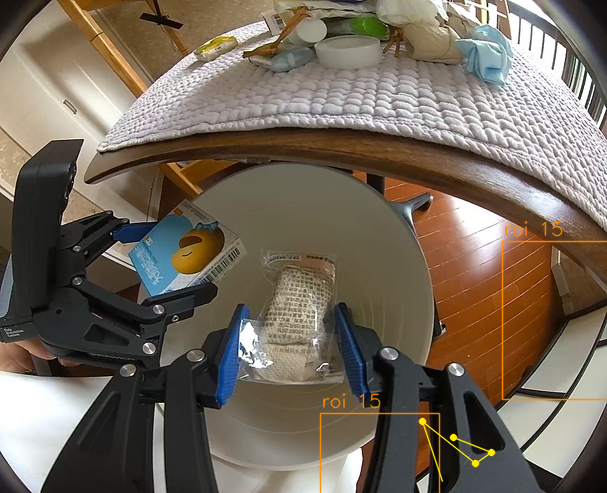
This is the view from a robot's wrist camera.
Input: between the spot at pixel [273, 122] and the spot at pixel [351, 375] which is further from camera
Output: the spot at pixel [273, 122]
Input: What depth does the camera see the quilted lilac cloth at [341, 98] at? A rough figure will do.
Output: roughly 10 cm
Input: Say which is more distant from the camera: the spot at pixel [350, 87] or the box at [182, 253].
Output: the box at [182, 253]
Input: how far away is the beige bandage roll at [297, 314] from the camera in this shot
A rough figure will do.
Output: roughly 10 cm
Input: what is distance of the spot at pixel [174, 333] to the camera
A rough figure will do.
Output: roughly 23 cm
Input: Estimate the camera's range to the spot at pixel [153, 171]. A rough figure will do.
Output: roughly 144 cm
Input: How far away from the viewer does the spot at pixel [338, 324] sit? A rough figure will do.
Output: roughly 10 cm
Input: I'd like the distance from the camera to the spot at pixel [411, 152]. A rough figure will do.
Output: roughly 8 cm
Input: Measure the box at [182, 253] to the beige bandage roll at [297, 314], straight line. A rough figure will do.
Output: roughly 10 cm
